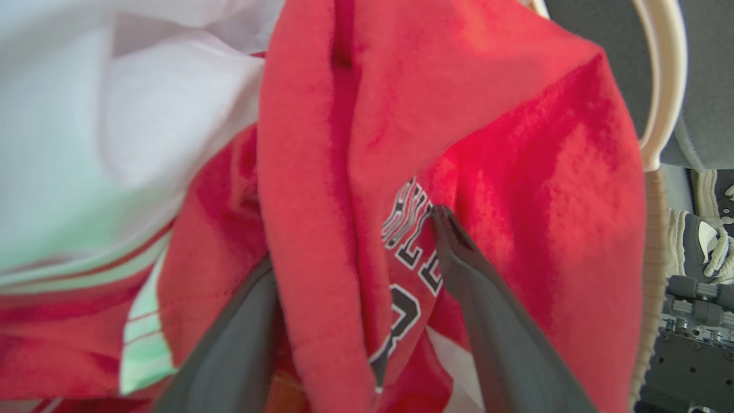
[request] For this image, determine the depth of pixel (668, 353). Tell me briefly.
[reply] The estimated depth of pixel (668, 353) from the camera is 0.25 m.
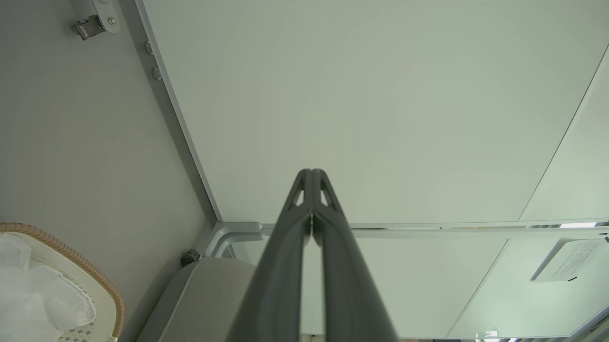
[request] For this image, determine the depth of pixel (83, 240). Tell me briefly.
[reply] The estimated depth of pixel (83, 240) from the camera is 0.47 m.
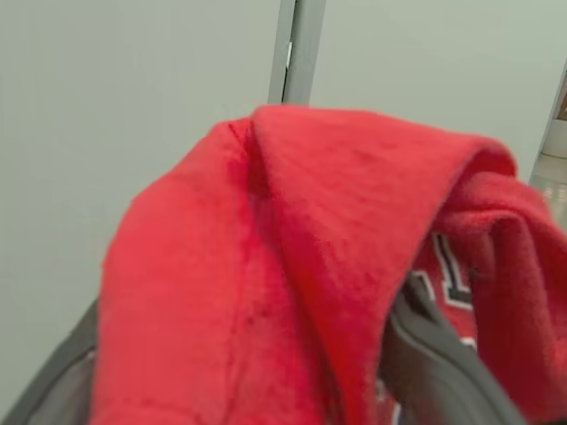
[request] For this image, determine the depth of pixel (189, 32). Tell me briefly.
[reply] The estimated depth of pixel (189, 32) from the camera is 0.61 m.
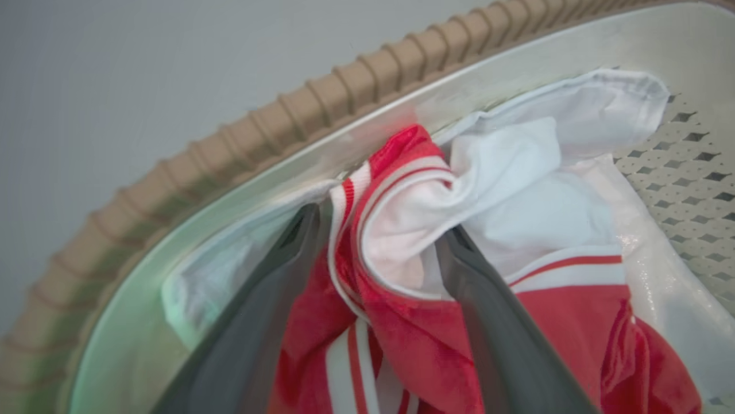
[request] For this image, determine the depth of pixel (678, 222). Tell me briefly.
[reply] The estimated depth of pixel (678, 222) from the camera is 0.17 m.
